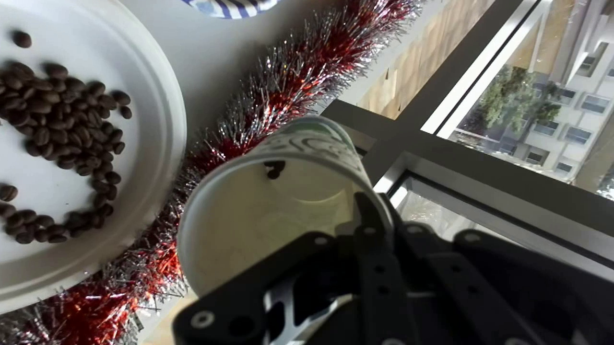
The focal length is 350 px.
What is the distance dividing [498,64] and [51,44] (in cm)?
74.2

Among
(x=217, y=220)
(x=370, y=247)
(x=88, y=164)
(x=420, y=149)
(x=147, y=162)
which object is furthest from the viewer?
(x=420, y=149)

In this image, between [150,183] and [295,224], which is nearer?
[295,224]

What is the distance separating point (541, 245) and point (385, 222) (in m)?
0.396

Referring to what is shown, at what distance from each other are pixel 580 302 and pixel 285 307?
0.080 metres

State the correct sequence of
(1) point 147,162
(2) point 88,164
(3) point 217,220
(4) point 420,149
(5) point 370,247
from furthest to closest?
1. (4) point 420,149
2. (1) point 147,162
3. (2) point 88,164
4. (3) point 217,220
5. (5) point 370,247

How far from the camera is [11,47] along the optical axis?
19.1cm

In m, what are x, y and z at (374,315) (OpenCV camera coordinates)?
(0.014, 0.031, 0.078)

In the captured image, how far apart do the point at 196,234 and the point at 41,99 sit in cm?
13.6

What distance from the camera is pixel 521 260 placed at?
108 mm

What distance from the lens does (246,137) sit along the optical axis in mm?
302

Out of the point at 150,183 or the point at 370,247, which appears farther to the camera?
the point at 150,183

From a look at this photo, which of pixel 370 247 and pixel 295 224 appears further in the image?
pixel 295 224

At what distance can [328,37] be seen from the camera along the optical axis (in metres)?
0.342

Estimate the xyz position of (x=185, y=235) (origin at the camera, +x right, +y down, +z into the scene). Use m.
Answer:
(-0.054, 0.027, 0.153)

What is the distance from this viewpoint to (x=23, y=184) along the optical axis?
0.222m

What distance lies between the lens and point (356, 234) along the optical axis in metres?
0.126

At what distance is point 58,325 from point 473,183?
0.441m

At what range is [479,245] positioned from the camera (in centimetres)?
11.6

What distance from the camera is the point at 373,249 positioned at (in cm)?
11.3

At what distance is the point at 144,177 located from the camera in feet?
0.894

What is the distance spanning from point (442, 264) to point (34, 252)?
27.0cm

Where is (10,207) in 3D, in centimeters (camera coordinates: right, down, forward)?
(-18.7, 2.0, 22.0)
